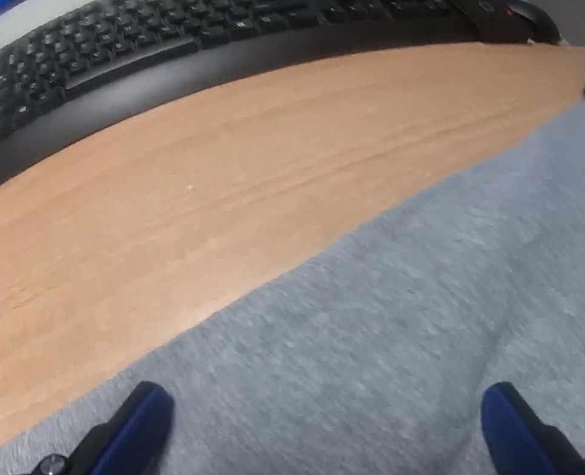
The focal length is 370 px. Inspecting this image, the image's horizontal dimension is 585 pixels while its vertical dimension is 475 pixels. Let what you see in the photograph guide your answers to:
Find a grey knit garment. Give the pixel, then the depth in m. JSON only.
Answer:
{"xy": [385, 345], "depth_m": 0.112}

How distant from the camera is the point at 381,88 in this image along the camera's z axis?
21.9 centimetres

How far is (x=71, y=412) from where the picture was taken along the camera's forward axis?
102 mm

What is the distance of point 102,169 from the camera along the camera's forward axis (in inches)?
7.36

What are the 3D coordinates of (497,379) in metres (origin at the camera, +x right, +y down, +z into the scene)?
(0.066, 0.045, 0.103)

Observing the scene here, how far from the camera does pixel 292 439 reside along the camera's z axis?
97mm

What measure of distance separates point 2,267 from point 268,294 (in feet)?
0.480

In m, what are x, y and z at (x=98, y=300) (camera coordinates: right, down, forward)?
(-0.080, 0.024, 0.139)

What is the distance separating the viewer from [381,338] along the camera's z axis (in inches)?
4.46

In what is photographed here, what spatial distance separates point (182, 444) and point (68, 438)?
0.041m

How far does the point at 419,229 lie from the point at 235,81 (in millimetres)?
160

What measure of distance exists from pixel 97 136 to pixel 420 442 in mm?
233

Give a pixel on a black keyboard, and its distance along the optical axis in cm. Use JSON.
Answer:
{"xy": [216, 31], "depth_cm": 24.4}

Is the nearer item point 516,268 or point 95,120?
point 516,268

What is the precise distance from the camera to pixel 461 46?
0.278 metres

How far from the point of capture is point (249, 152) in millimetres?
183

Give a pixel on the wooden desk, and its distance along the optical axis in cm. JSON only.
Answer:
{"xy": [180, 188], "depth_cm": 17.1}

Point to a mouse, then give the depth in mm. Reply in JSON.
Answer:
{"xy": [530, 16], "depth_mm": 320}

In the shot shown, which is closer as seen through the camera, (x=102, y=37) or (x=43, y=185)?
(x=43, y=185)

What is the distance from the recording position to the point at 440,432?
0.309 ft

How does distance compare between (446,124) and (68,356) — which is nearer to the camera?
(68,356)
